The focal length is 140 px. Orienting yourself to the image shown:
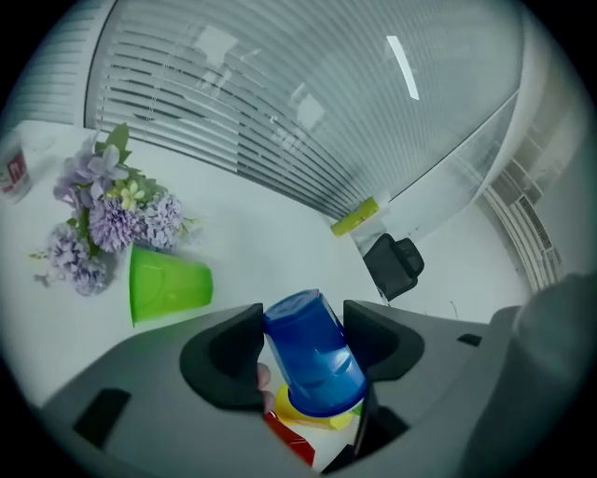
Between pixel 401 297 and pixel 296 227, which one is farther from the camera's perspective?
pixel 401 297

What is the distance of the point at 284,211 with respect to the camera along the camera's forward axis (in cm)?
37.3

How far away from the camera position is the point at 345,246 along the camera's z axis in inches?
21.40

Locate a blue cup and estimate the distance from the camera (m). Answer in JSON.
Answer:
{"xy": [312, 359], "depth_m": 0.067}

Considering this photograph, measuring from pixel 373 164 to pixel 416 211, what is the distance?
2.659ft

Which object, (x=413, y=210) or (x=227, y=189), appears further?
(x=413, y=210)

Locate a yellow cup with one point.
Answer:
[314, 422]

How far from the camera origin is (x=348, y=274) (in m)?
0.42

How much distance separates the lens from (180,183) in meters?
0.20

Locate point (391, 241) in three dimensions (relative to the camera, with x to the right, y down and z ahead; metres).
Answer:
(0.725, 0.041, 1.003)

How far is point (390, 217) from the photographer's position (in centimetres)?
87.8

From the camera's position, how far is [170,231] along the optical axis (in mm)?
117

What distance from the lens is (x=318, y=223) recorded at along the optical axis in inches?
19.00

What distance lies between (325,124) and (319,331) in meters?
0.40

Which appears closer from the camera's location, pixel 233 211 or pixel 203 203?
pixel 203 203

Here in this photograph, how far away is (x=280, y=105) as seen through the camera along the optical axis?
0.23 meters

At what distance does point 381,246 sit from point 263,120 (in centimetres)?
111.3

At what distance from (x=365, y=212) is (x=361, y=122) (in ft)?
0.92

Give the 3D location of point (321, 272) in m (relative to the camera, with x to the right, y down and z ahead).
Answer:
(0.053, 0.088, 0.335)
